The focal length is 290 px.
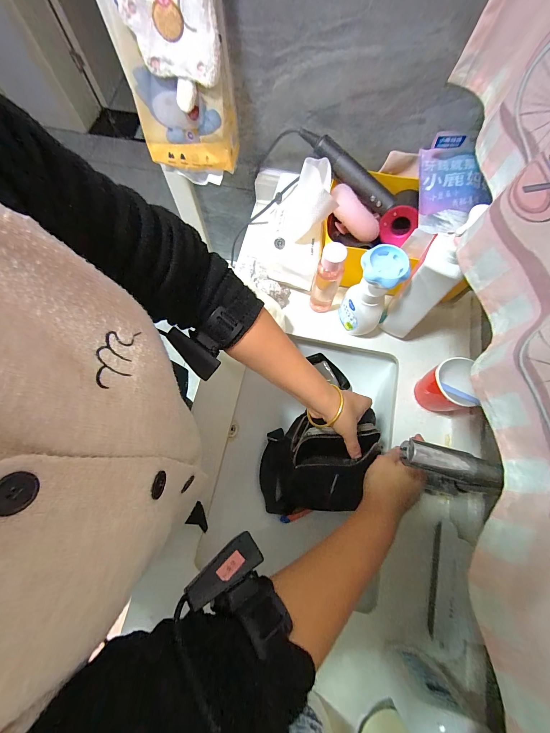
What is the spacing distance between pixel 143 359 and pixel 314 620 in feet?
0.827

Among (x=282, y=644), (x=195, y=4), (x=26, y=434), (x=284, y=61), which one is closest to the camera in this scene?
(x=26, y=434)

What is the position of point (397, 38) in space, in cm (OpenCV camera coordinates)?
(18.0, -48.0, 42.2)

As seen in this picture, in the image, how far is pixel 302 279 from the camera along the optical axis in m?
0.566

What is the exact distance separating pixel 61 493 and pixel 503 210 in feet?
1.282

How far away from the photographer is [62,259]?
16.0cm

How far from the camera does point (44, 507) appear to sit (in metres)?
0.157

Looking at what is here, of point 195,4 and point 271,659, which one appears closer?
point 271,659

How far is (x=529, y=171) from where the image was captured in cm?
22.6

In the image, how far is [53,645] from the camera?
14.1cm

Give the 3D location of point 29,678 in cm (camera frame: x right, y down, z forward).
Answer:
(-11.2, 14.3, 13.2)

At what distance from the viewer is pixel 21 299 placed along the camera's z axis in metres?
0.160

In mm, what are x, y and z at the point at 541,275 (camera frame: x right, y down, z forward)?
(218, -75, 236)

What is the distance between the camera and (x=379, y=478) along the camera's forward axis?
35.1 cm

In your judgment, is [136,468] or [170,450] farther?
[170,450]

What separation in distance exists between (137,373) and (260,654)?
0.222 metres

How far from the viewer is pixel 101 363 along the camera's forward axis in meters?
0.192

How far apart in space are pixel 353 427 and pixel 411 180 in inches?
19.73

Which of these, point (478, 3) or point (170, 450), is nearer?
point (170, 450)

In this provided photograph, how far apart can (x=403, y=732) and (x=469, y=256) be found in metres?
0.552

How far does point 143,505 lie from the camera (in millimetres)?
206

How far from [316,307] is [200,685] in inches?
21.60

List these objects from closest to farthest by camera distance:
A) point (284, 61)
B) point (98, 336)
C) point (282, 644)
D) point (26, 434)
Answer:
point (26, 434)
point (98, 336)
point (282, 644)
point (284, 61)
